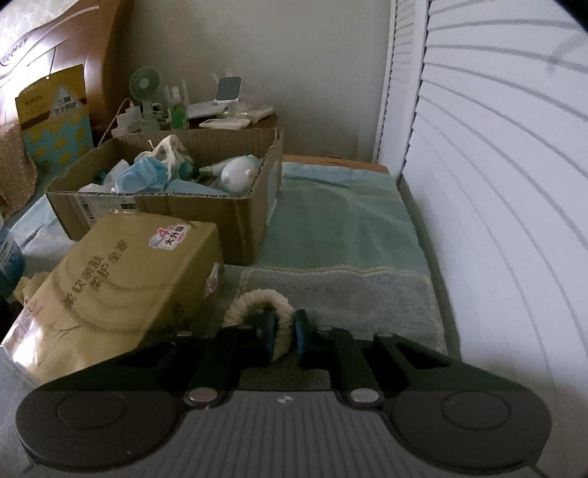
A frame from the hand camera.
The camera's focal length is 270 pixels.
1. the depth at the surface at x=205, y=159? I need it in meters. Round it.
about 0.29 meters
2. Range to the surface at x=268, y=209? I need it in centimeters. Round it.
about 24 centimeters
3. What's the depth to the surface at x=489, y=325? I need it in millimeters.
about 135 millimeters
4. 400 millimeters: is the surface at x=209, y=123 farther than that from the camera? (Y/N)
Y
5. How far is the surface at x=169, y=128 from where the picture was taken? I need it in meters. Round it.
about 0.70 meters
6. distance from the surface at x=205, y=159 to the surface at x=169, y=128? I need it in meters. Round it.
about 0.55 meters
